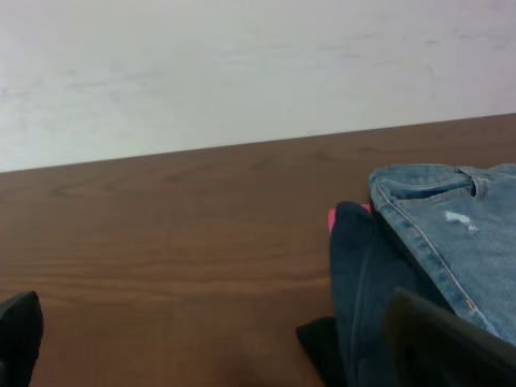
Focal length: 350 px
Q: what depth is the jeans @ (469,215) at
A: In this image, the depth of the jeans @ (469,215) is roughly 28.8 cm.
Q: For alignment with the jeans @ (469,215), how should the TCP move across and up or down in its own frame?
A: The in-plane displacement from the gripper axis to the jeans @ (469,215) amounts to 21.5 cm right and 6.6 cm down.
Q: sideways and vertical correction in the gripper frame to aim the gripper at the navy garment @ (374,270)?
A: The in-plane displacement from the gripper axis to the navy garment @ (374,270) amounts to 13.5 cm right and 10.7 cm down.
